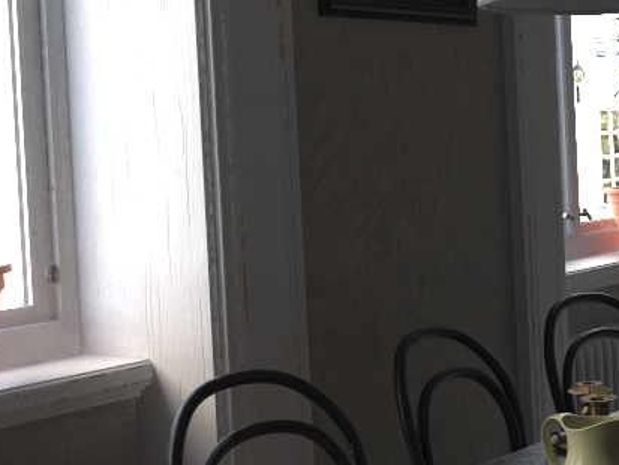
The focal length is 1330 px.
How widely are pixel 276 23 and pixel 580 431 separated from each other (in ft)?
3.46

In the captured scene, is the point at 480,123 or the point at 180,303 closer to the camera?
the point at 180,303

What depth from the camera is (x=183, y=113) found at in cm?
243

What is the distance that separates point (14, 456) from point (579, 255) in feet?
6.96

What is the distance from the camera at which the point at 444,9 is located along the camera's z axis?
2.89m

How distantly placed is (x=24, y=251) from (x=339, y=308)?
61 cm

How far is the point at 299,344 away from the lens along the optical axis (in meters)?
2.54

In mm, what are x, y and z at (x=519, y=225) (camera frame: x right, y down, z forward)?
(492, -15, 3094)

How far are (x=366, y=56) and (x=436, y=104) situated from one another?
0.25 metres

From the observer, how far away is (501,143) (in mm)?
3078

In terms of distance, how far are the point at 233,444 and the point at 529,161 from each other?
1244 mm

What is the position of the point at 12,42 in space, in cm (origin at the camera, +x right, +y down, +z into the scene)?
(-56, -36, 263)

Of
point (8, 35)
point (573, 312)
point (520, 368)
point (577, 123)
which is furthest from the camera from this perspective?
point (577, 123)

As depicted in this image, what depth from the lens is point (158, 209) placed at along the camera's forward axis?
249 cm

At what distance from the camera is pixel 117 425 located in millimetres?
2550

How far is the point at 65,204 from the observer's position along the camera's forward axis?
2645mm

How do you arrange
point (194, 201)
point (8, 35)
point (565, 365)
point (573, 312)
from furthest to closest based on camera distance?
point (573, 312) > point (565, 365) > point (8, 35) > point (194, 201)

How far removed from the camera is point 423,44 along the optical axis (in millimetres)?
2861

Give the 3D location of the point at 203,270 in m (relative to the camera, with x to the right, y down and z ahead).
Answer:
(-0.19, 0.07, 2.42)

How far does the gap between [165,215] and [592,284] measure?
164cm

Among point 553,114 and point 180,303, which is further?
point 553,114

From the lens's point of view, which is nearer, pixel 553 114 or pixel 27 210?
pixel 27 210

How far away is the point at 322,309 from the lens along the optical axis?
2635 mm
